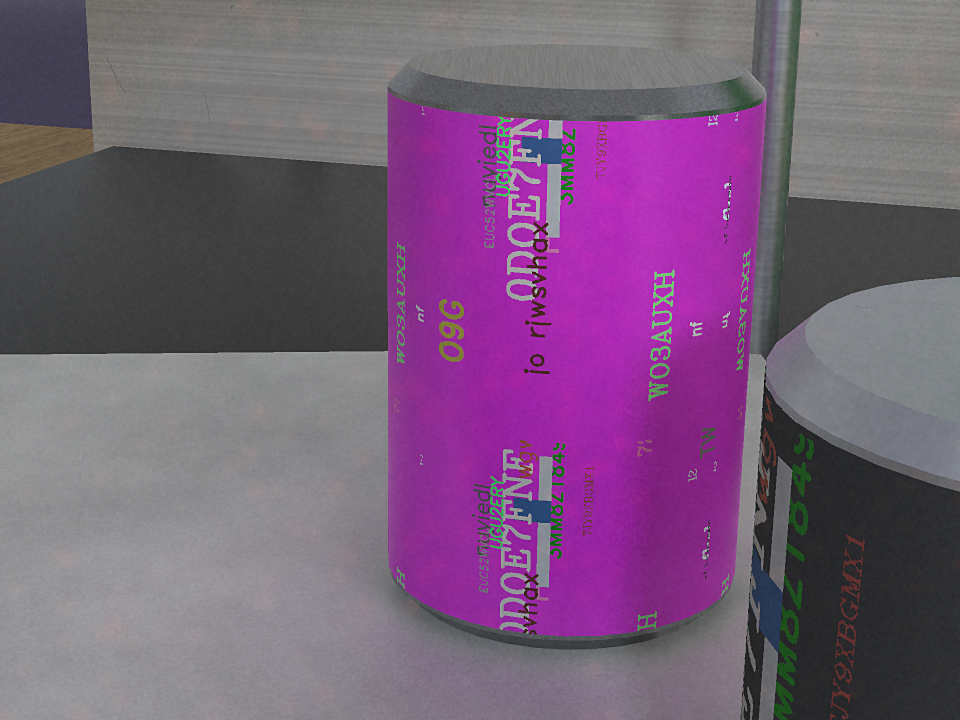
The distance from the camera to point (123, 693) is 12.1 inches.
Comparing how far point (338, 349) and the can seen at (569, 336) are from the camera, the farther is point (338, 349).
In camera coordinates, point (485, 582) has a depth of 12.7 inches.
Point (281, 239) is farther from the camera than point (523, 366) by 15.2 inches.
